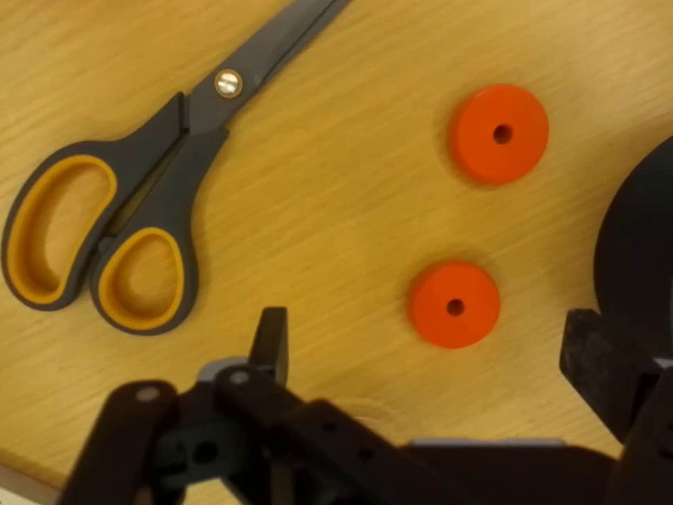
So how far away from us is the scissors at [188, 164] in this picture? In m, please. 0.193 m
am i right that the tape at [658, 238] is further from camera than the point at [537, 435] no
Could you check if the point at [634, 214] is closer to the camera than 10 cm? no
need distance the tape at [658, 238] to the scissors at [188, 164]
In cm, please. 17.1 cm
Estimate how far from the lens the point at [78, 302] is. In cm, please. 21.2 cm
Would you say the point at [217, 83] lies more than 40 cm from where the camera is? no
